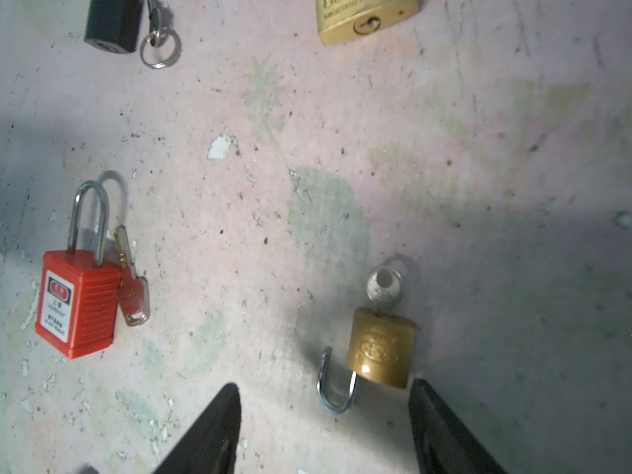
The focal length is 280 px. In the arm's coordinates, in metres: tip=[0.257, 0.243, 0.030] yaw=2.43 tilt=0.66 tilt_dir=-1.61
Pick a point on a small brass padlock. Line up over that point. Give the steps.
Small brass padlock: at (382, 348)
Going straight down, the gripper lands at: (337, 376)
Gap right in the picture ≈ 0.020 m
Gap up in the picture ≈ 0.016 m
Picture right, in the arm's axes = (cos(yaw), sin(yaw)) = (cos(2.43), sin(2.43)) = (-0.757, 0.653)
Picture up, in the arm's axes = (-sin(yaw), cos(yaw)) = (-0.653, -0.757)
Move = gap right · picture right + gap up · picture up = 0.020 · (-0.757, 0.653) + 0.016 · (-0.653, -0.757) = (-0.026, 0.001) m
Target = tip + move = (0.257, 0.243) + (-0.026, 0.001) = (0.231, 0.244) m
Distance to move = √((-0.026)² + 0.001²) = 0.026 m
Lined up to begin with (within 0.02 m)? 0.026 ≥ 0.02, so no
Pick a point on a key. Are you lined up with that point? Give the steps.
Key: at (382, 286)
Going straight down, the gripper lands at: (337, 376)
Gap right in the picture ≈ 0.019 m
Gap up in the picture ≈ 0.033 m
Picture right, in the arm's axes = (cos(yaw), sin(yaw)) = (cos(2.43), sin(2.43)) = (-0.757, 0.653)
Picture up, in the arm's axes = (-sin(yaw), cos(yaw)) = (-0.653, -0.757)
Move = gap right · picture right + gap up · picture up = 0.019 · (-0.757, 0.653) + 0.033 · (-0.653, -0.757) = (-0.036, -0.013) m
Target = tip + move = (0.257, 0.243) + (-0.036, -0.013) = (0.221, 0.230) m
Distance to move = √((-0.036)² + (-0.013)²) = 0.038 m
Lined up (within 0.02 m)? 0.038 ≥ 0.02, so no
